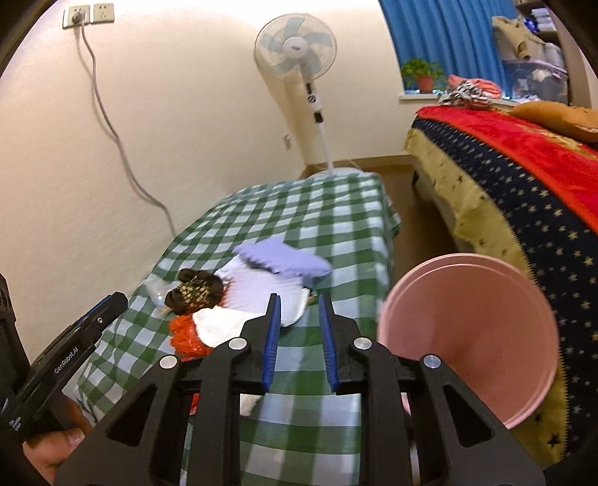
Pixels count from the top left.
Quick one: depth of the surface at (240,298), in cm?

around 25.6 cm

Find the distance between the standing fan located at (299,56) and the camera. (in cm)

around 88.6 cm

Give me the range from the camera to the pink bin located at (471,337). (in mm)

around 301 mm

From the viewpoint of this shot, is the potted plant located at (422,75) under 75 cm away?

no

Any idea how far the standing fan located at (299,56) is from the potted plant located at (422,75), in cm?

around 98.0 cm

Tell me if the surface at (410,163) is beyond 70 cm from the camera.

yes

